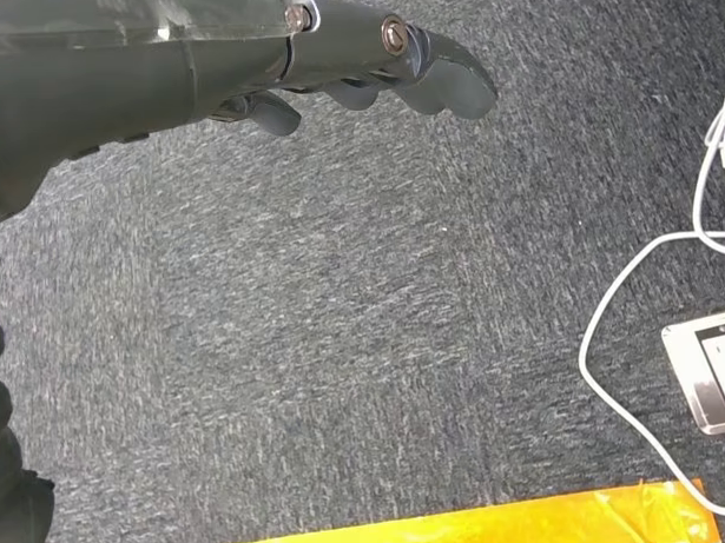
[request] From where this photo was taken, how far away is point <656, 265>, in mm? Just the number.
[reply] 566
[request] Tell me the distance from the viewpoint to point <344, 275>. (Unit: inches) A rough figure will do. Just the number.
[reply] 29
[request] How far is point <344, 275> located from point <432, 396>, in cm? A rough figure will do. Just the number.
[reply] 22
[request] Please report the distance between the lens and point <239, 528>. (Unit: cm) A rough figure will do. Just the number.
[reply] 70
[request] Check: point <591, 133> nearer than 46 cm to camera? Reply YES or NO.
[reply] NO
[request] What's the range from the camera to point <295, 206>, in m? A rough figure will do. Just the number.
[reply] 0.81
